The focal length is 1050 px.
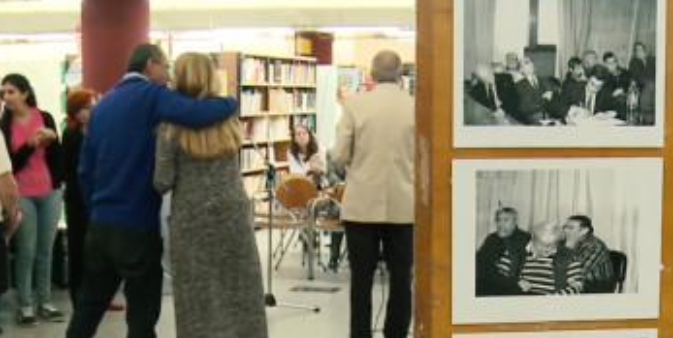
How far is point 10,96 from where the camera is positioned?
6.24 metres

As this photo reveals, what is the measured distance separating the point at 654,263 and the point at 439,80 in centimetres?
57

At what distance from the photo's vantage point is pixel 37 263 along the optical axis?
22.4 feet

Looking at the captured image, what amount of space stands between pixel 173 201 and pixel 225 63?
7.45 metres

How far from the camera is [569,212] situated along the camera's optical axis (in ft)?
6.69

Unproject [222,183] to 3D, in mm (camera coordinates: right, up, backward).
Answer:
(-470, -61, -4316)

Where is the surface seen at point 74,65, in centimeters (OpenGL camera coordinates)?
(-438, 173, -1768)

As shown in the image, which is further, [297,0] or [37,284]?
[297,0]

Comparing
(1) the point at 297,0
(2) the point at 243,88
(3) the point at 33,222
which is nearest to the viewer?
(3) the point at 33,222

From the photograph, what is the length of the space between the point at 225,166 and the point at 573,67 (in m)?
2.49

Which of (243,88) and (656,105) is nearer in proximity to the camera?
(656,105)

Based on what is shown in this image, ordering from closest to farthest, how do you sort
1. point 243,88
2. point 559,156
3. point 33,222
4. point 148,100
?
point 559,156, point 148,100, point 33,222, point 243,88

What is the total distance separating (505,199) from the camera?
201 cm

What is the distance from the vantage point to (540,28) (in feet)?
6.51

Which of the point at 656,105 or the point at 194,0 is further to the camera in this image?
the point at 194,0

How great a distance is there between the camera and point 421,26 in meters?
1.96

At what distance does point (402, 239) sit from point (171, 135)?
5.84 feet

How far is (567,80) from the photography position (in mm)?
2000

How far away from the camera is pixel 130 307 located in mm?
4594

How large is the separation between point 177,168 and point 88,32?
21.5ft

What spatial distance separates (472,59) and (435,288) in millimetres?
437

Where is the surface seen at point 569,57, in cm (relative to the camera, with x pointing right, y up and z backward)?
(44, 21, -200)

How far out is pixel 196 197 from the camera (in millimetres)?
4281
